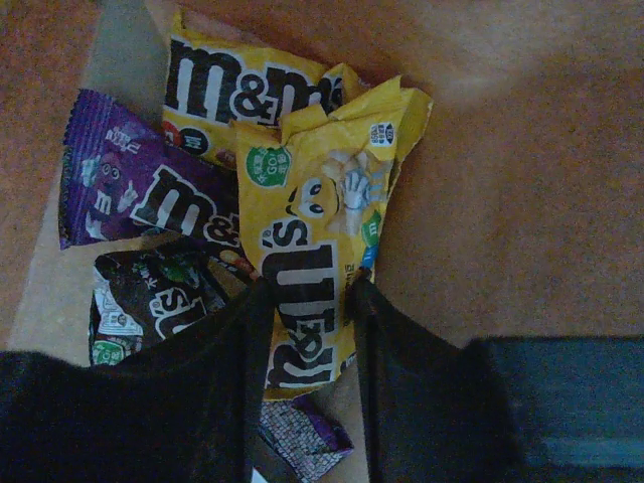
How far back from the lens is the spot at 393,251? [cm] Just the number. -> 17.0
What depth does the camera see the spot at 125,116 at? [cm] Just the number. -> 12.8
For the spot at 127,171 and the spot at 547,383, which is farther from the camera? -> spot at 127,171
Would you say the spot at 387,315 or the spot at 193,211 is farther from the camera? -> spot at 193,211
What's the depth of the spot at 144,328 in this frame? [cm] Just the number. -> 14.5
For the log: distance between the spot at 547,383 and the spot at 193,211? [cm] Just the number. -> 12.9
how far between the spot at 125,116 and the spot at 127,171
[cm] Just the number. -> 1.8
